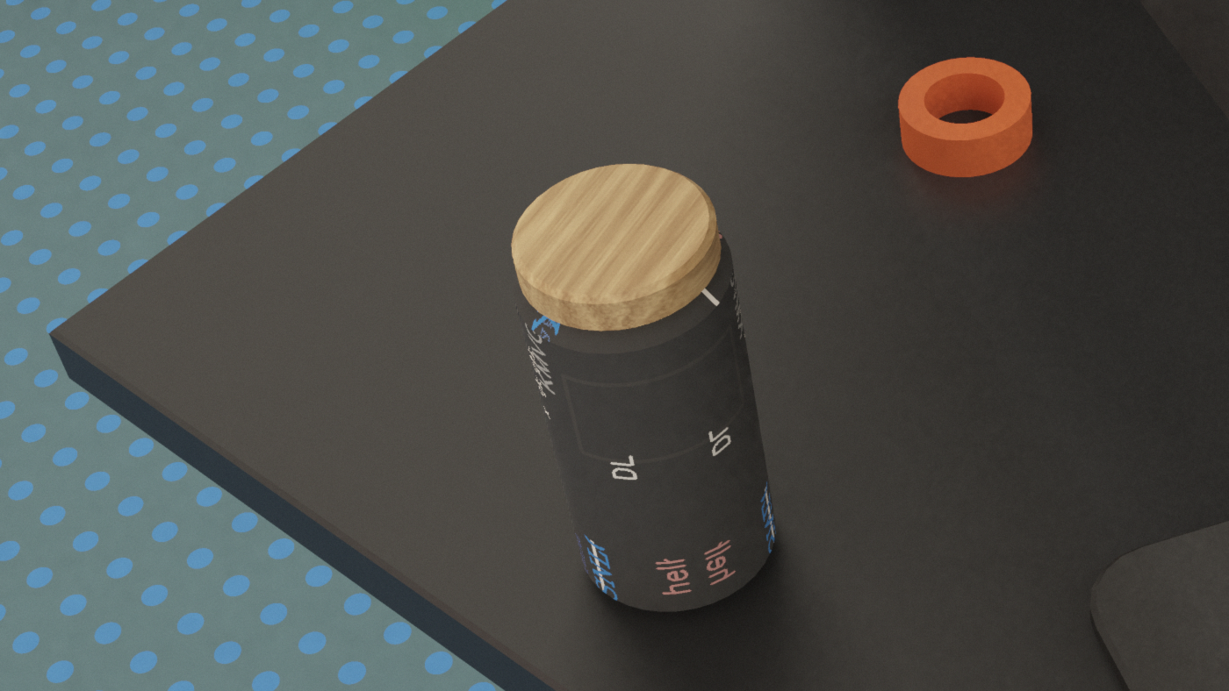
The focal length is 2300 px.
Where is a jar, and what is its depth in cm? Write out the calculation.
Pixel: (645, 384)
Endpoints: (541, 405), (749, 370)
Size in the image = √((749 - 541)² + (405 - 370)²) = 211 px
Physical size ≈ 6.6 cm
Distance from the camera = focal length × physical size / size in the image = 2300 × 6.6 / 211 = 71.9 cm
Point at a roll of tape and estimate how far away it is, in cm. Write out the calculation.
Pixel: (969, 139)
Endpoints: (899, 120), (1030, 114)
Size in the image = √((1030 - 899)² + (120 - 114)²) = 131 px
Physical size ≈ 5.1 cm
Distance from the camera = focal length × physical size / size in the image = 2300 × 5.1 / 131 = 89.5 cm
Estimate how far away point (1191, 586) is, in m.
0.740
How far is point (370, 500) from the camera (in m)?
0.838
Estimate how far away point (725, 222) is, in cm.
91.6
